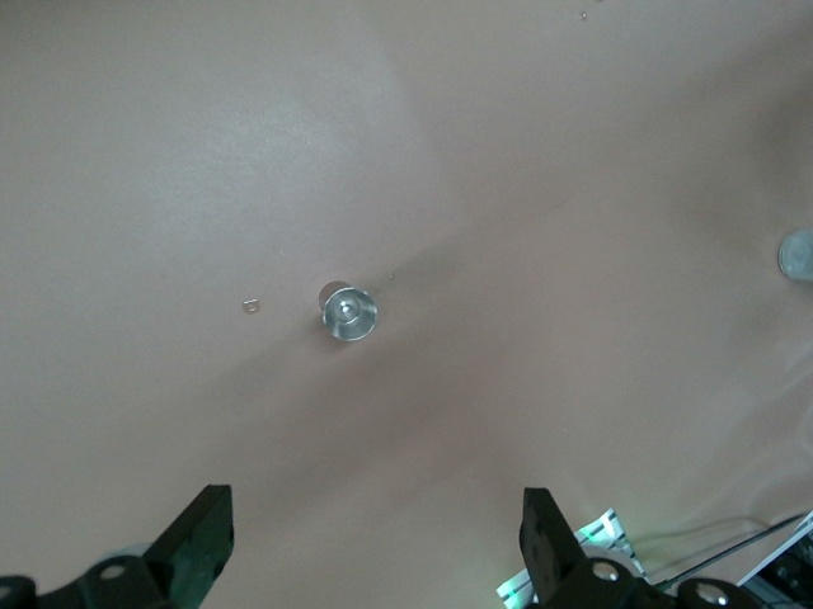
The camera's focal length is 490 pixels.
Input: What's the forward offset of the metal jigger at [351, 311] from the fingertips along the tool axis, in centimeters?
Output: 28.6 centimeters
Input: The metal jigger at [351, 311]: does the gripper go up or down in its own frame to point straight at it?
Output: up
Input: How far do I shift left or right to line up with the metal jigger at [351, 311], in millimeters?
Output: 45 millimeters left
